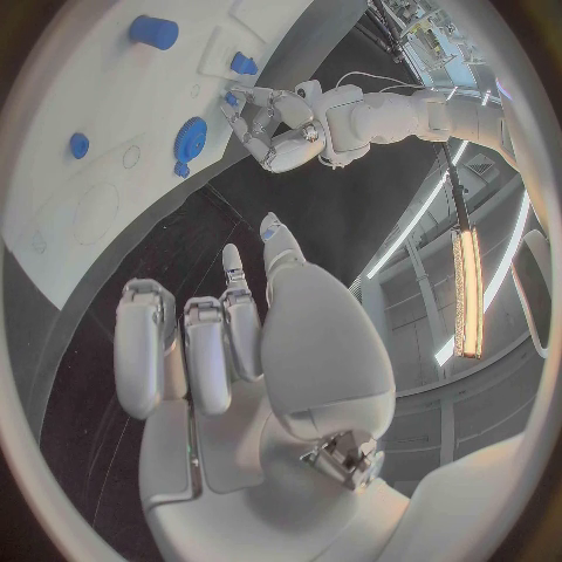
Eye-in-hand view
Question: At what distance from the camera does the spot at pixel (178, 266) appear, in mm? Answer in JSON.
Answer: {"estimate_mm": 636}

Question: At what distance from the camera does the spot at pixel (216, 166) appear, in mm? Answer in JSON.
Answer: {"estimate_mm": 345}

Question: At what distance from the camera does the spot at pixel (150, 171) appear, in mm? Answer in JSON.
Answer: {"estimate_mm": 156}

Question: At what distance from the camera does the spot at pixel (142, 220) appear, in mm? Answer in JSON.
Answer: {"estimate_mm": 202}

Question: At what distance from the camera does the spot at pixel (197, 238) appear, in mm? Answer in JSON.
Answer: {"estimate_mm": 721}

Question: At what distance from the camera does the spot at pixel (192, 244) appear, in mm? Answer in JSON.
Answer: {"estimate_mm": 700}

